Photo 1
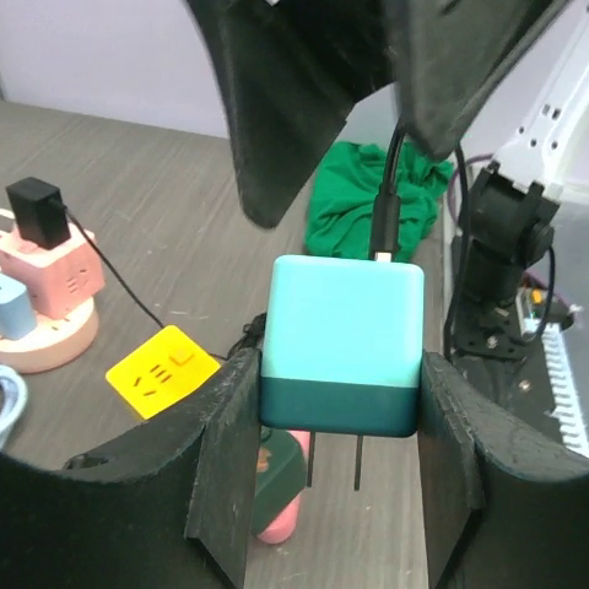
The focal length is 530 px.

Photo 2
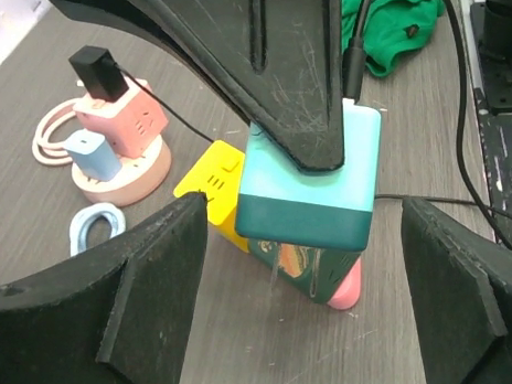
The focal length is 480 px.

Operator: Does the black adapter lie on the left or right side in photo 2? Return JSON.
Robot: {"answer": "left"}
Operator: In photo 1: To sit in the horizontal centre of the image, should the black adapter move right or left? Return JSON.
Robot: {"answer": "right"}
